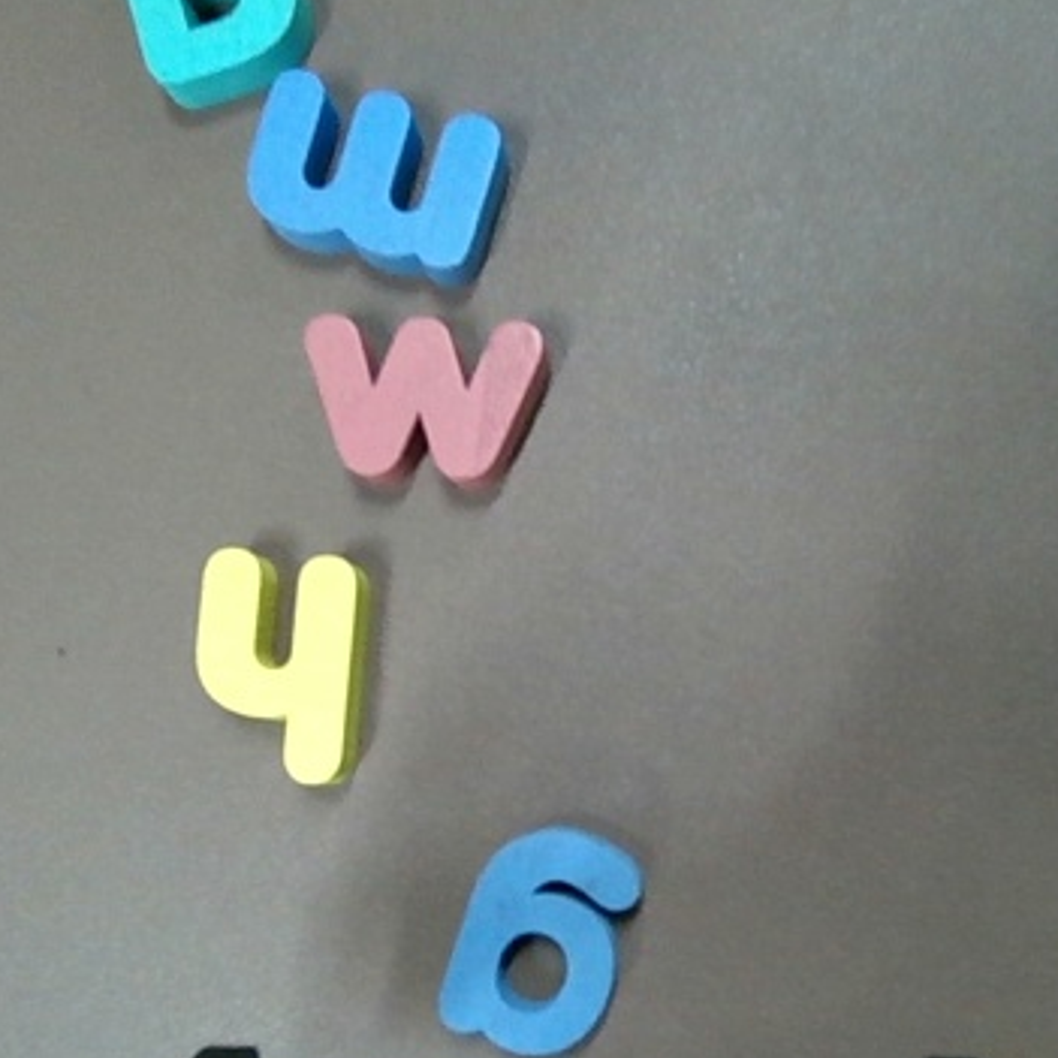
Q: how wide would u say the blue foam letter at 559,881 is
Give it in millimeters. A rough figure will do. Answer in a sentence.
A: I'd put it at 23 mm.
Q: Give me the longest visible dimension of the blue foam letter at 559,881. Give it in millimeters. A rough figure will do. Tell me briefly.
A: Looks like 34 mm.
